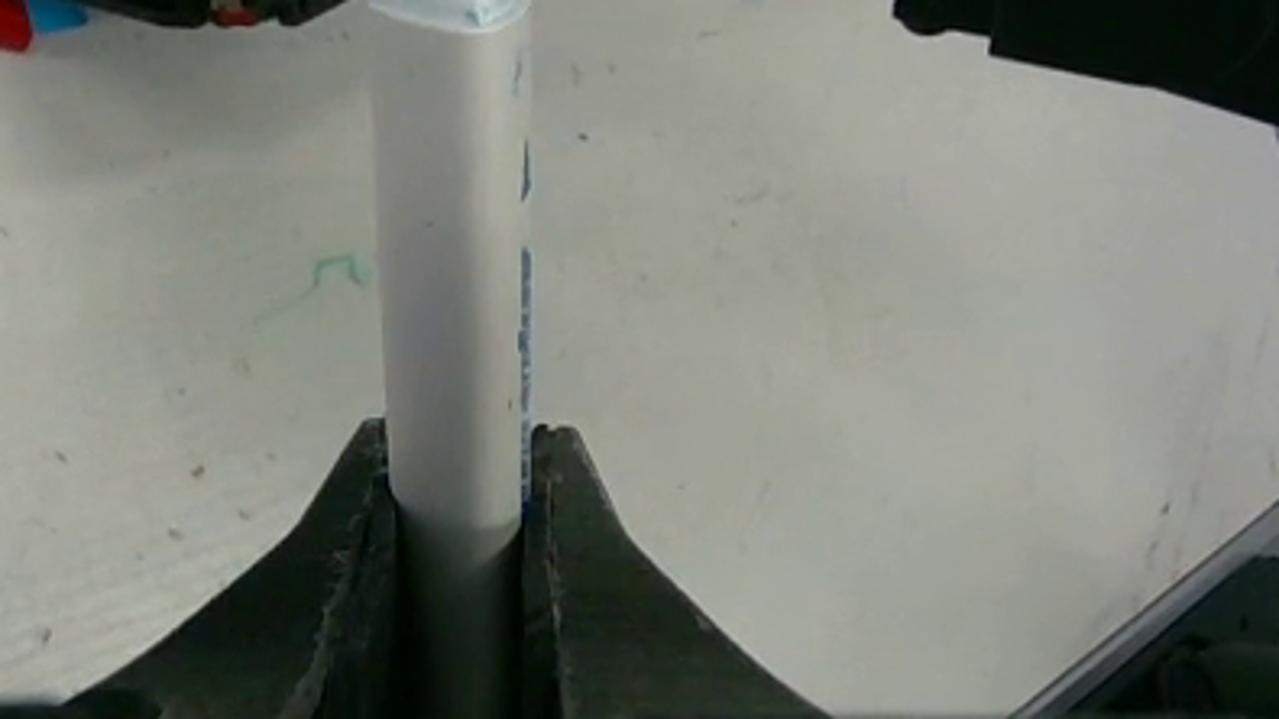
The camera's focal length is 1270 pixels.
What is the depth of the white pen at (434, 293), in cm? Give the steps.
Real size ≈ 1.2 cm
Opposite edges: (380, 293), (529, 293)
Size in pixels = 529 − 380 = 149 px
Depth = focal length × real size / size in pixels = 1270 × 1.2 / 149 = 10.2 cm
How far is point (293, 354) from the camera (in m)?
0.33
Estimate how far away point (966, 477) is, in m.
0.48
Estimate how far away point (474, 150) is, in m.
0.09
